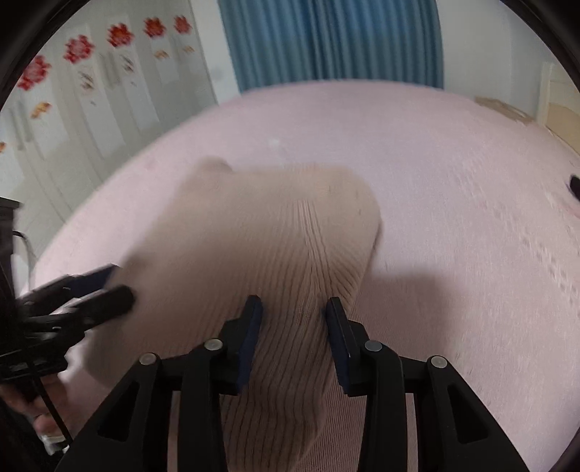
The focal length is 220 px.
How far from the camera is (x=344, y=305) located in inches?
4.74

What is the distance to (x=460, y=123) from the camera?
0.429 m

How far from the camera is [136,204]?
0.359 metres

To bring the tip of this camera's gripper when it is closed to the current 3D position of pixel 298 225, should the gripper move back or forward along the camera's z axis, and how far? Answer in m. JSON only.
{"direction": "forward", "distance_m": 0.027}

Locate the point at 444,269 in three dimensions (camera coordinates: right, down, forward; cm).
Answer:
(13.4, 2.0, 16.7)

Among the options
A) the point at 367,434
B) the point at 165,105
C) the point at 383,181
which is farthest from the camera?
the point at 165,105

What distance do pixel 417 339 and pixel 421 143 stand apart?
0.370m

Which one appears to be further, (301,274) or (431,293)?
(431,293)

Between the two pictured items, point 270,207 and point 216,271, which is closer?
point 216,271

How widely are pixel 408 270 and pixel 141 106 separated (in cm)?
197.7

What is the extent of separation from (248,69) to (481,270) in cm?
229.2

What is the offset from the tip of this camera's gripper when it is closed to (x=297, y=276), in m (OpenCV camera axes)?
(0.000, -0.019, 0.002)

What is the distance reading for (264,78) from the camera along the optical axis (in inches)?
64.46

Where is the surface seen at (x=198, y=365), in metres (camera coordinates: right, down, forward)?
(-0.031, 0.039, 0.061)

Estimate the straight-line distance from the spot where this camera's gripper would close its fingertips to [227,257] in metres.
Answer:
0.057

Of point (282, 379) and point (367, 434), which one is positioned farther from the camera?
point (282, 379)

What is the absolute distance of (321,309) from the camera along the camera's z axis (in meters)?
0.118

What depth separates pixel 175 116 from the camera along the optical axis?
1.540 meters

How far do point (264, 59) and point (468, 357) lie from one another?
228.1 centimetres

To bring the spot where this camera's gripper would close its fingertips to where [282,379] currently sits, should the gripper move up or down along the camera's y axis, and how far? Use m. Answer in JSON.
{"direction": "down", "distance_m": 0.027}

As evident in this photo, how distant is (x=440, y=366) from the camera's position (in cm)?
5.9

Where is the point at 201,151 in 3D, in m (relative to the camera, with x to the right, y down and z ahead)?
(-0.221, -0.226, 0.467)

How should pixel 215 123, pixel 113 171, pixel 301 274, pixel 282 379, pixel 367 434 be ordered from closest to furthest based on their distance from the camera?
1. pixel 367 434
2. pixel 282 379
3. pixel 301 274
4. pixel 215 123
5. pixel 113 171

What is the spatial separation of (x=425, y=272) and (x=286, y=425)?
0.159 m

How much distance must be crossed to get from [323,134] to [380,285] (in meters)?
0.348

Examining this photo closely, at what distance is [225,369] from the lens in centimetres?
6.5

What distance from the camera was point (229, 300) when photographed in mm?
125
